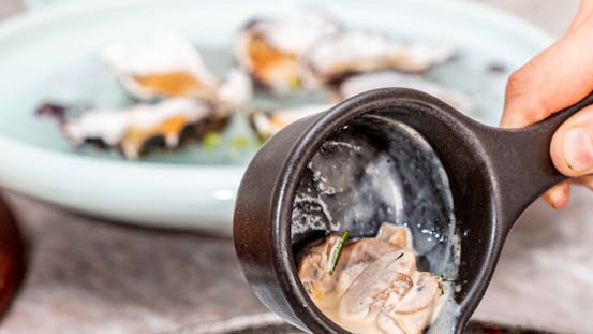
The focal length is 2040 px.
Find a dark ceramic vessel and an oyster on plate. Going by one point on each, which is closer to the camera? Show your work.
Dark ceramic vessel: pixel (389, 186), depth ≈ 75.8 cm
Oyster on plate: pixel (142, 124), depth ≈ 97.1 cm
Compare the depths: 75.8 < 97.1
Closer to the camera: dark ceramic vessel
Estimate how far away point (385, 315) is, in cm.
72.7
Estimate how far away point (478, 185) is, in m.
0.743
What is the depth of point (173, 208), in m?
0.888
